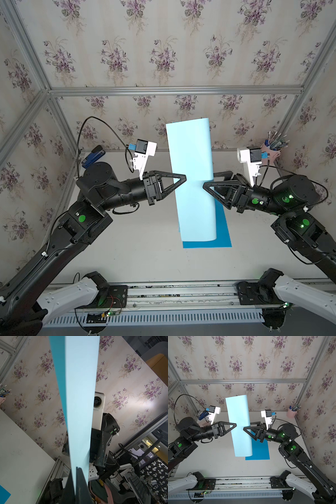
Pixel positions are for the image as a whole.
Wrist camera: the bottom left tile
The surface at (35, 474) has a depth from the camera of fifty-seven centimetres.
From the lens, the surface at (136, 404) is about seventy centimetres away.
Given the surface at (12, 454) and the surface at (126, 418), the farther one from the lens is the surface at (126, 418).
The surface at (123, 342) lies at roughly sixty-two centimetres from the camera.
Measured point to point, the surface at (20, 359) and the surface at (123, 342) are seventy-two centimetres apart.
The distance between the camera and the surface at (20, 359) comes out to sixty-six centimetres.
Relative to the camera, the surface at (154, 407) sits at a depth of seventy centimetres.
